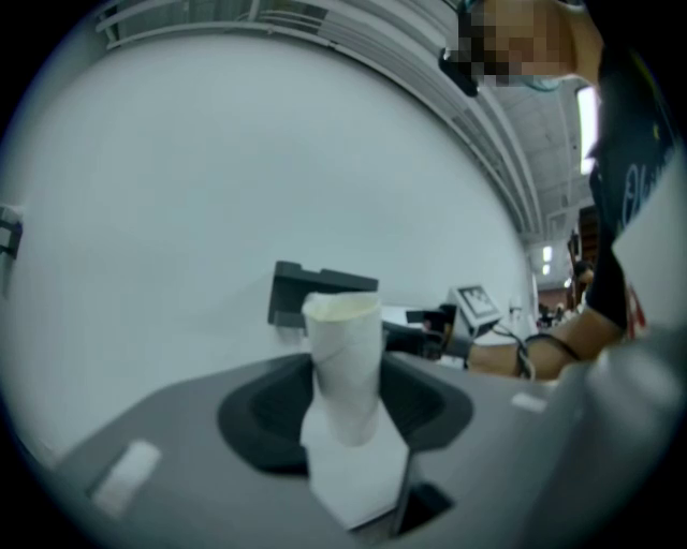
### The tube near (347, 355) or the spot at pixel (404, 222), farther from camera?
the spot at pixel (404, 222)

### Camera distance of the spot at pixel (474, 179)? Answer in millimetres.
1014 millimetres

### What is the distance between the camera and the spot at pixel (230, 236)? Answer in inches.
10.0 inches

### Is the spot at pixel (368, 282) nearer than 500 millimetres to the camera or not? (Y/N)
Y

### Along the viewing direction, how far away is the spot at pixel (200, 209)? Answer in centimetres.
23.2 centimetres

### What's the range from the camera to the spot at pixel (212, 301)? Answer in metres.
0.229 metres

